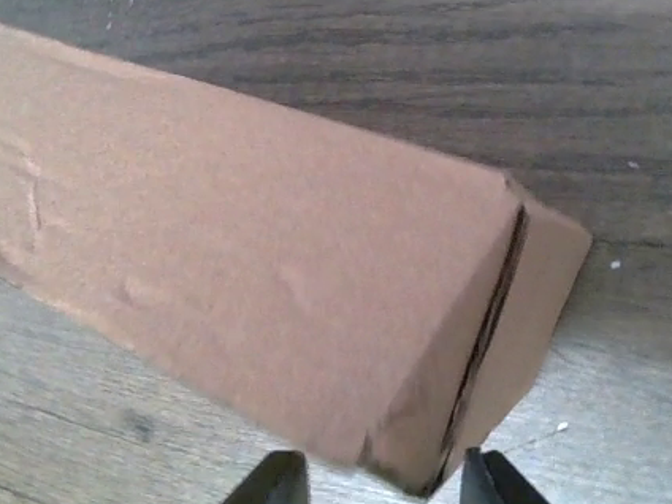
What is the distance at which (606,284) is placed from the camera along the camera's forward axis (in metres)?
0.170

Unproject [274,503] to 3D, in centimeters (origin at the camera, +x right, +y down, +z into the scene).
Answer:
(-0.8, 3.1, 7.7)

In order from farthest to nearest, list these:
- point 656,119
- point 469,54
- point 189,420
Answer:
1. point 189,420
2. point 469,54
3. point 656,119

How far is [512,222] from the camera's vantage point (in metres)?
0.095

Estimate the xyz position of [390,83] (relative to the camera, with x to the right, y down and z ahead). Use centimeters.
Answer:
(1.8, -5.5, 20.2)

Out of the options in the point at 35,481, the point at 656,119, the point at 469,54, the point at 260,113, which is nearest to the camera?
the point at 260,113

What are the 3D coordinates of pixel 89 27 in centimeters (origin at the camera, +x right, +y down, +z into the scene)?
(-10.2, -9.3, 26.4)

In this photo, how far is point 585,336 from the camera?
0.172 metres

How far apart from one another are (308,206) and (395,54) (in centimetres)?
11.2

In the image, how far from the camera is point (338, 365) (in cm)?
9.6

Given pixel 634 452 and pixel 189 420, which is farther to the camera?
pixel 189 420

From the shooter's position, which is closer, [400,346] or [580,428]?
[400,346]

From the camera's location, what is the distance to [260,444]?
8.77 inches

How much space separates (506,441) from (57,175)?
14.0 centimetres

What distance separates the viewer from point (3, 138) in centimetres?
13.7

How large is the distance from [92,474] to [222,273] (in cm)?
19.4

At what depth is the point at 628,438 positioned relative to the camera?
167 mm

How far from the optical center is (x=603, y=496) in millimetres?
169

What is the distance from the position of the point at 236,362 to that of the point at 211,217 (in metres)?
0.027

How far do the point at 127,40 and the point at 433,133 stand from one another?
0.138 meters

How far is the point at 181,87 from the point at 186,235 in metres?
0.034

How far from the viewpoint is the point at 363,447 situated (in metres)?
0.092

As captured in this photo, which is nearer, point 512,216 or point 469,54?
point 512,216
